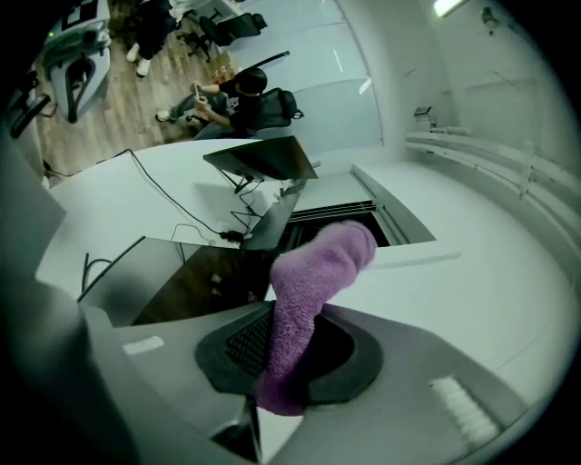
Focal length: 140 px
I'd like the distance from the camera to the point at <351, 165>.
2.291 metres.
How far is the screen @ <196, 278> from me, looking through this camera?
0.138 metres.
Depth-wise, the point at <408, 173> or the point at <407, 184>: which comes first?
The point at <407, 184>.
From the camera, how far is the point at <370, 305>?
0.398 metres.
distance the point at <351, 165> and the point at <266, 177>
2.193 metres.
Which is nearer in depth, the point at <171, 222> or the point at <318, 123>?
The point at <171, 222>.
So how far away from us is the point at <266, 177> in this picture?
0.770 metres.
